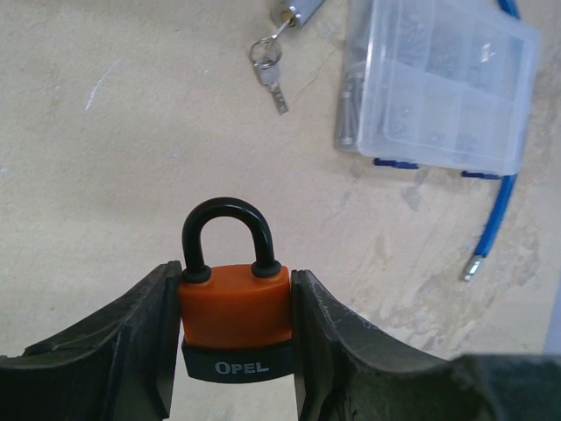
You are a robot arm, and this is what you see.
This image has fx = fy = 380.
please estimate depth for the surface at (x=401, y=273)
In millimetres, please. A rough figure will do. 372 millimetres.
From where the camera sits, does the surface at (x=455, y=136) lie nearer than the surface at (x=496, y=224)? Return a boolean. True
At what distance from the camera does the surface at (x=436, y=203) appear, in millimetres? A rough figure will do. 387 millimetres.
Guess how far the surface at (x=418, y=28) is from the lens. In millimetres, please. A rough figure will do. 283 millimetres.
in the picture how much farther away the surface at (x=284, y=47) is than the surface at (x=147, y=139)
In millimetres, please. A rough figure will do. 43 millimetres.
